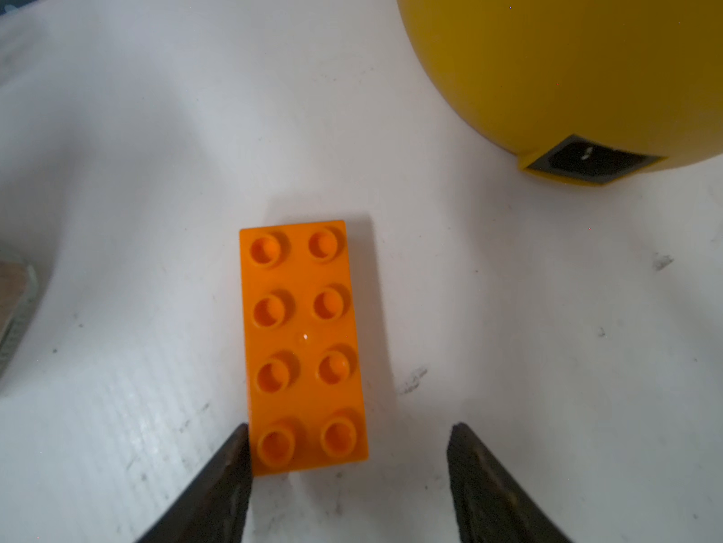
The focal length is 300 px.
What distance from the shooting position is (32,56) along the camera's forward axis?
0.351 feet

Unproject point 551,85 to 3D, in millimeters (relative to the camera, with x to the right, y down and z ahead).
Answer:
(52, -48, 85)

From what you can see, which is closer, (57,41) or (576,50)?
(576,50)

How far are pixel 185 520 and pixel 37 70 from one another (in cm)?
15.1

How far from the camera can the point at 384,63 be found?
12.2 centimetres

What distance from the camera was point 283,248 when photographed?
86mm

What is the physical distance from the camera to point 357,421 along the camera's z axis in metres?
0.085

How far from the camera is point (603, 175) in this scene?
0.359 ft

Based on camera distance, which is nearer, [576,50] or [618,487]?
[576,50]

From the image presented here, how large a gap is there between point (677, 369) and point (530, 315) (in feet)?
0.192

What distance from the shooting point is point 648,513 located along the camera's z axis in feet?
0.362

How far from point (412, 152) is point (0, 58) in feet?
0.513

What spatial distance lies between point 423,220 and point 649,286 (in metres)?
0.091

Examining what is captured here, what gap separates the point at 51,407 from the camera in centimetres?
9.3

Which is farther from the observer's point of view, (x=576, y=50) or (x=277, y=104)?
(x=277, y=104)

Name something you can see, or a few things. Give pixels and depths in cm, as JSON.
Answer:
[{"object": "yellow pot", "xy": [576, 71], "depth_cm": 7.8}, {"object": "orange lego brick", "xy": [305, 342], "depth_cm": 8.5}]

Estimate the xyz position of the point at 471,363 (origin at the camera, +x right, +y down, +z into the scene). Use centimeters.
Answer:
(3.9, 3.0, 11.0)

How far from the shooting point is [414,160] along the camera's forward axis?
11.8 centimetres
